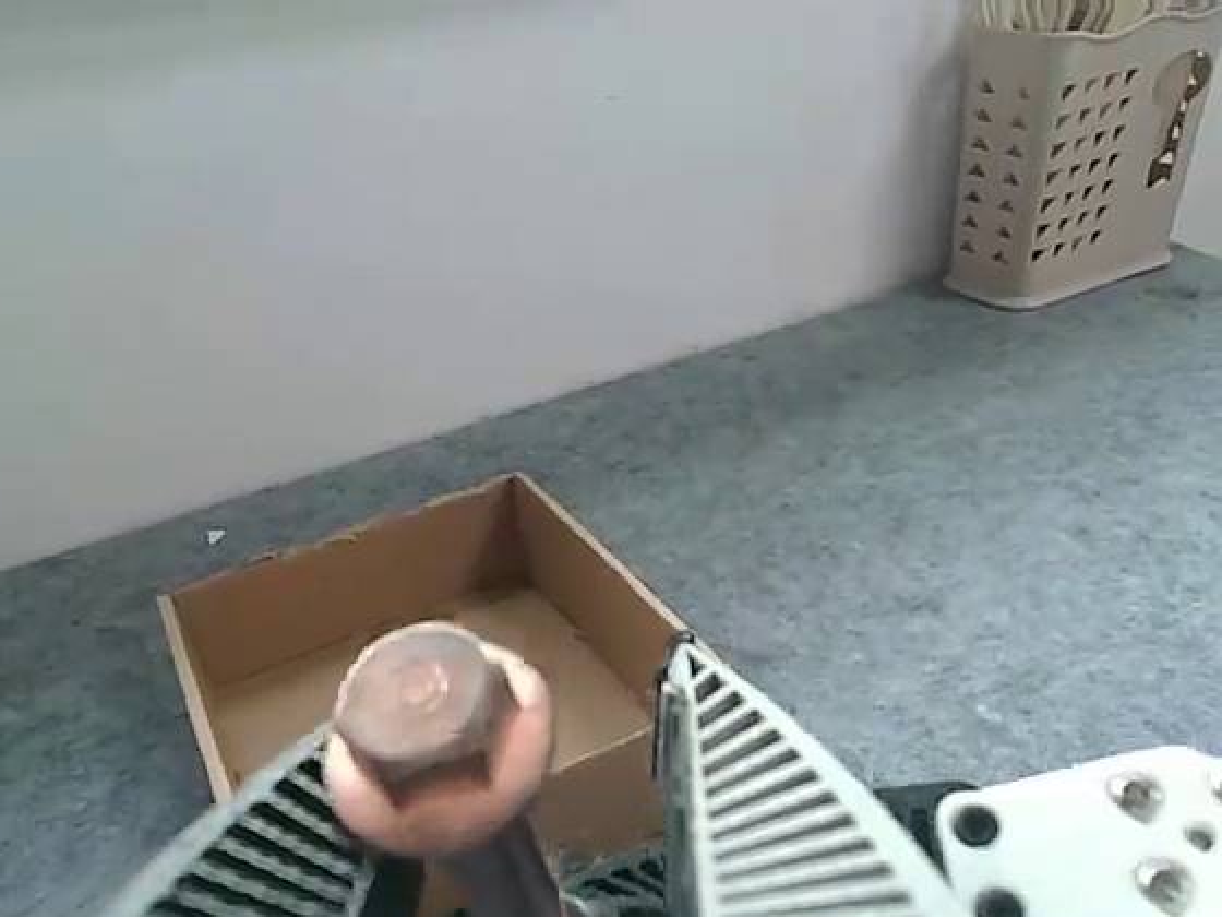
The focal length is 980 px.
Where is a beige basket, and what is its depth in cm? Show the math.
Location: (1081, 140)
Edges: (960, 139), (1190, 162)
Size in pixels = sqrt((1190 - 960)^2 + (162 - 139)^2) = 231 px
True size: about 12.7 cm
Depth = focal length * true size / size in pixels = 980 * 12.7 / 231 = 53.9 cm
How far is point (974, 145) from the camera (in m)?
0.56
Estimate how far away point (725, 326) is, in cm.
60.0
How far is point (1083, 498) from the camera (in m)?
0.45
